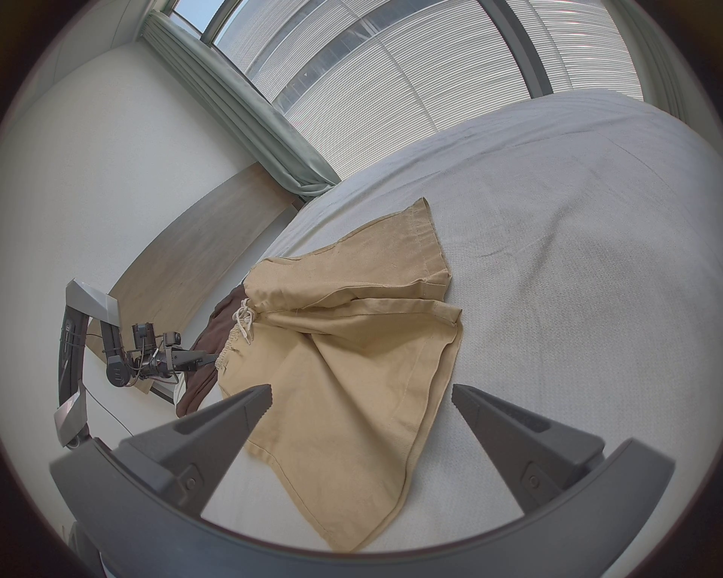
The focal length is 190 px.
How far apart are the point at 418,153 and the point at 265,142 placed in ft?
3.235

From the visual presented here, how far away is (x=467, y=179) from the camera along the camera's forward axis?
285mm

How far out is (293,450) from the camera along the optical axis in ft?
0.508

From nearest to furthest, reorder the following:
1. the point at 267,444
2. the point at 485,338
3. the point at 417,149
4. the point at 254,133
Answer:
the point at 485,338 → the point at 267,444 → the point at 417,149 → the point at 254,133

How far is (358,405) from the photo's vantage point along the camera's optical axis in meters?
0.147

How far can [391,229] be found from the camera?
30.2cm

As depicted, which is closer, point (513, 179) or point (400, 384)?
point (400, 384)

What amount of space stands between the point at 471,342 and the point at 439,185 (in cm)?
31.3

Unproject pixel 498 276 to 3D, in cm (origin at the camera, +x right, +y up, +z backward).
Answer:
(12.1, 1.2, -14.9)

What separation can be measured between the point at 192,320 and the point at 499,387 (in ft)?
3.580

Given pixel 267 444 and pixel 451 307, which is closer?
pixel 451 307

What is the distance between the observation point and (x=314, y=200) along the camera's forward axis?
1.192 meters

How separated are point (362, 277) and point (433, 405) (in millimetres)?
180

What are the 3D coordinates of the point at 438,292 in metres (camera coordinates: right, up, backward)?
(0.066, -0.003, -0.160)

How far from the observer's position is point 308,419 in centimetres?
17.2

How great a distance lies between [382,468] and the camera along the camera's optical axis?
10.7 cm

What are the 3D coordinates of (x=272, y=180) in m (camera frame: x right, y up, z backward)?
(-0.609, 0.751, -1.171)

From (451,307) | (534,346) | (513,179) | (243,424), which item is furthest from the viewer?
(513,179)

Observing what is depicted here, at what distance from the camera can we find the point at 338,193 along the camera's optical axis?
0.895m

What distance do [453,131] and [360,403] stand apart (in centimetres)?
91.4

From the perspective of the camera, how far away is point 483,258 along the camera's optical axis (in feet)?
0.562

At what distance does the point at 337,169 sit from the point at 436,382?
140.9cm

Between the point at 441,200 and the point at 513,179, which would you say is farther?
the point at 441,200
